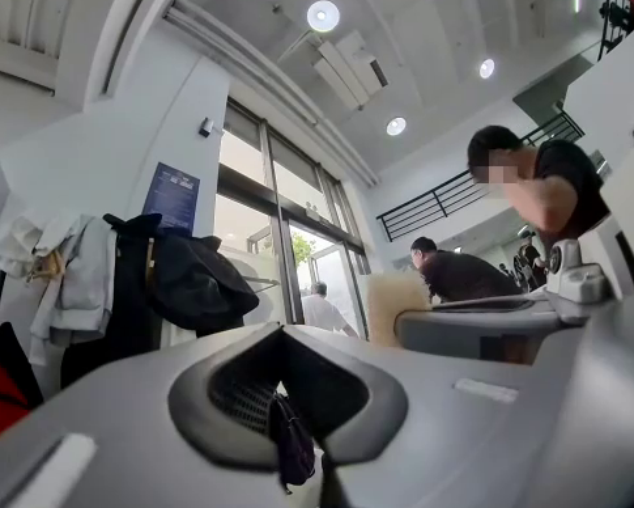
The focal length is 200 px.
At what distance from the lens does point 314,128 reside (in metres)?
3.939

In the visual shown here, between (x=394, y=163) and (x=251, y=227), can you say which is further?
(x=394, y=163)

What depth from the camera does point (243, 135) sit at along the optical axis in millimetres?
2644

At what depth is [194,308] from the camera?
46.4cm

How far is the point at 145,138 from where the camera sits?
84.8 cm

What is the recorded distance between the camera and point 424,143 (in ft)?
18.036

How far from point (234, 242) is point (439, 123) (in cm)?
686.0

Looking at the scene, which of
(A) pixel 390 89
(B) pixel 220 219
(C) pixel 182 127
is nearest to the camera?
(C) pixel 182 127

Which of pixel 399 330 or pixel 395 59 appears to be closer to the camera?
pixel 399 330

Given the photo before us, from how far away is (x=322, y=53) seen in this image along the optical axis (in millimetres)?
2694

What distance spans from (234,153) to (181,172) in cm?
149.9

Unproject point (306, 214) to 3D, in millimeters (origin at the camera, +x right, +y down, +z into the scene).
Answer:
(-149, -602, 2941)

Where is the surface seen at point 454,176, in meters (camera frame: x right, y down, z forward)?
(3.824, -1.963, 4.763)

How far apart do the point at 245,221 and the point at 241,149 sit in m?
1.215

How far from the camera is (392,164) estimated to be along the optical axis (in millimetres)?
6034

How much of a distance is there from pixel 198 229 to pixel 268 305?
61.5 centimetres

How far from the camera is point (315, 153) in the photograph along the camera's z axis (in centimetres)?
445.9

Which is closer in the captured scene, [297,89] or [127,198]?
[127,198]

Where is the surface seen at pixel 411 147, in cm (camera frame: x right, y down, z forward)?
(311.2, -324.3, 559.4)

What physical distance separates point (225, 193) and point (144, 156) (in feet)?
3.453

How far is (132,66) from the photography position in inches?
30.11

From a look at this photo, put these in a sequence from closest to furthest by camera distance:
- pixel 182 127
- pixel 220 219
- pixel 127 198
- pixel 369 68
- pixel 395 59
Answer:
pixel 127 198, pixel 182 127, pixel 220 219, pixel 369 68, pixel 395 59

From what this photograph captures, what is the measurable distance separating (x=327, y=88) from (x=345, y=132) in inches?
54.57
